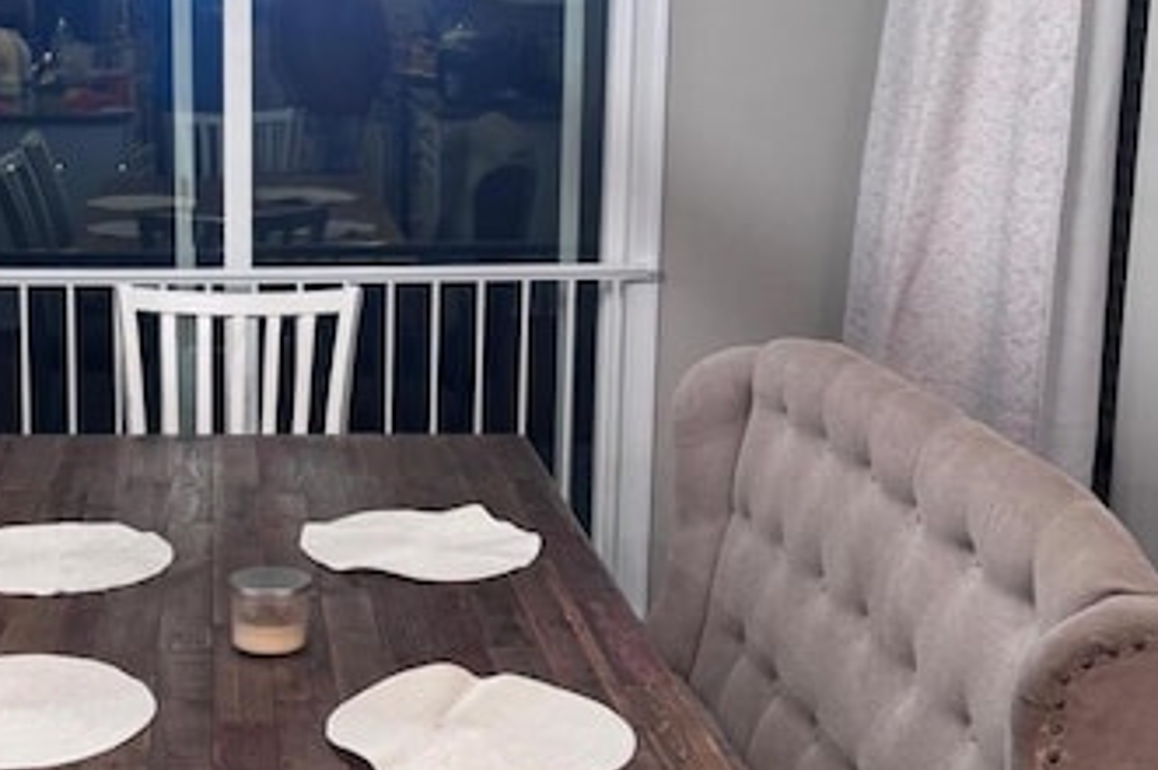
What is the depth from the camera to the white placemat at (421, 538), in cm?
265.6
